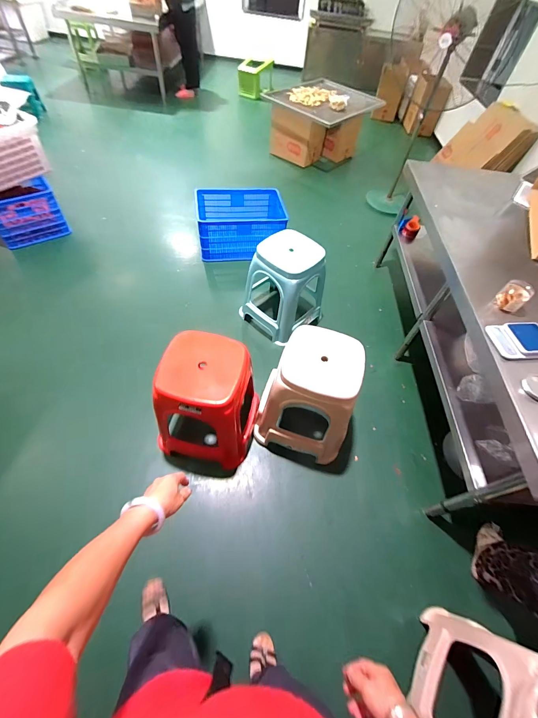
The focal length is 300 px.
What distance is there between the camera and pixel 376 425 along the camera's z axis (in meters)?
1.471

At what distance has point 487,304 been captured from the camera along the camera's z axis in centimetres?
107.7

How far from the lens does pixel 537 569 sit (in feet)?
3.042

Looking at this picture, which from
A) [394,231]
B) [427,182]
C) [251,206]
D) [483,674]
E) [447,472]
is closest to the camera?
[483,674]

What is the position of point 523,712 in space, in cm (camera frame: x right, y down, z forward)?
(57.1, 79.0, 68.1)

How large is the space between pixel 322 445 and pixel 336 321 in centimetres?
88.3

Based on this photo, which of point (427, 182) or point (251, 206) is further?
point (251, 206)

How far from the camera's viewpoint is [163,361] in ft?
3.411

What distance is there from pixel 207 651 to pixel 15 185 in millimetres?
2550

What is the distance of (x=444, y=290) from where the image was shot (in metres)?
1.325

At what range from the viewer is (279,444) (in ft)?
4.334

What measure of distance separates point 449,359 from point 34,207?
2.511m

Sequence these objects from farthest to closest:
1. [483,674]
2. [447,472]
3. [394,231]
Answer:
1. [394,231]
2. [447,472]
3. [483,674]

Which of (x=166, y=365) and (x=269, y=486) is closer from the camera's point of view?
(x=166, y=365)

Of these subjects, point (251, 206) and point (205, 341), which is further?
point (251, 206)

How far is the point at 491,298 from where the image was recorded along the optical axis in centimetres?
108.4

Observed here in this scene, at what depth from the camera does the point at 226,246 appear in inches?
77.48

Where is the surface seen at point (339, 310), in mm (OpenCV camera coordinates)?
(441, -307, 1914)

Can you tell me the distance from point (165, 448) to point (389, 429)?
1.034 metres

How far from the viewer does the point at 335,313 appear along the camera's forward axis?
6.251 ft

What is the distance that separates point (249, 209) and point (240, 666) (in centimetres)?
233.8

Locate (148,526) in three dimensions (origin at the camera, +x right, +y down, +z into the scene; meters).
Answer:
(-0.179, 0.249, 0.452)

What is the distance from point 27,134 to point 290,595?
8.862 feet
